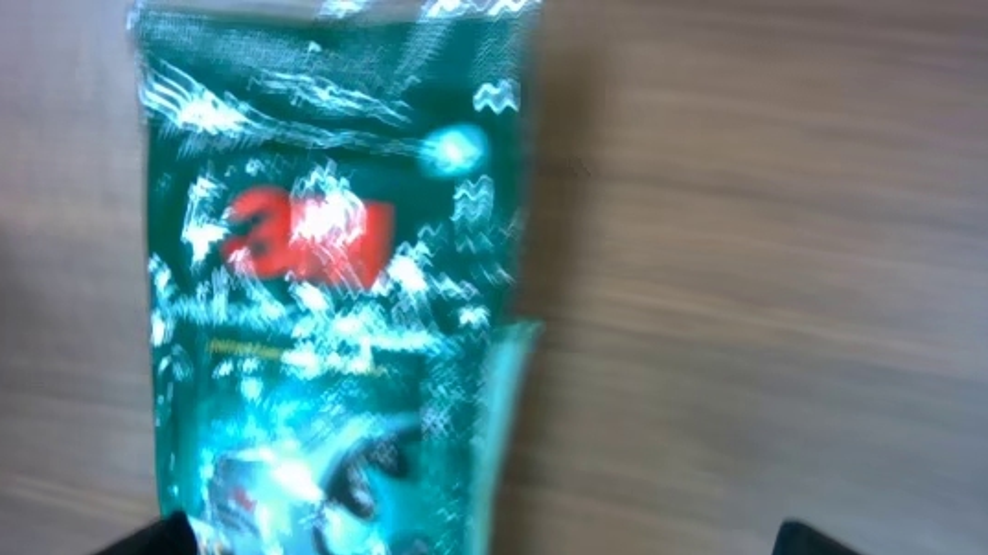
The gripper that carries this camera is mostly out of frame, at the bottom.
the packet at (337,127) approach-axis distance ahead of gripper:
13.0 centimeters.
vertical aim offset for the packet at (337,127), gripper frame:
5.0 centimeters up.
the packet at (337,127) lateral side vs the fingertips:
Left.
